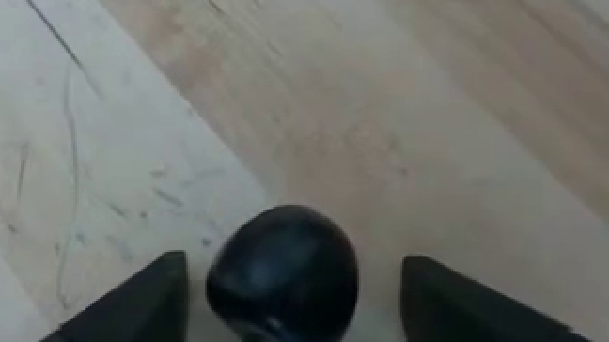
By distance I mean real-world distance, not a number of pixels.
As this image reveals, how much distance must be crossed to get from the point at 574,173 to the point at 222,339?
0.073 m

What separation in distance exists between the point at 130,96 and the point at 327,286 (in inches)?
2.18

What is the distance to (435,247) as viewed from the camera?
0.376 feet

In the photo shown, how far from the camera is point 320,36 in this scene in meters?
0.124

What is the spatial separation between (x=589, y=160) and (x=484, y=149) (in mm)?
20

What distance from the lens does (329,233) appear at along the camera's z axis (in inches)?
3.78

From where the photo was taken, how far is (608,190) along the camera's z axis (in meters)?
0.121

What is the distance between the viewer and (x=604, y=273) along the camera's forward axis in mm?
116

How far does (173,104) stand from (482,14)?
0.066 metres

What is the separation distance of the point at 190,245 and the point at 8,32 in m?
0.058

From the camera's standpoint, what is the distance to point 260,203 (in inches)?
4.47

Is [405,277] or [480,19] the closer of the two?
[405,277]

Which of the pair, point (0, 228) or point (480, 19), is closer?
point (0, 228)

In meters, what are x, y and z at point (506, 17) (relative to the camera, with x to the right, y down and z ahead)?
(0.041, -0.031, 0.129)

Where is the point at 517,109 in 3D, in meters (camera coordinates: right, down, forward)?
(0.041, -0.012, 0.124)

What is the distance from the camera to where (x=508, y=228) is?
11.7 centimetres

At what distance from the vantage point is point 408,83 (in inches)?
4.85

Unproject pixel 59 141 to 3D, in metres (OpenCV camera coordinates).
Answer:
(-0.047, -0.006, 0.113)

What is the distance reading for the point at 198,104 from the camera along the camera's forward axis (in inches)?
4.63

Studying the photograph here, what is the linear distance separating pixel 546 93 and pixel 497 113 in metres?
0.011
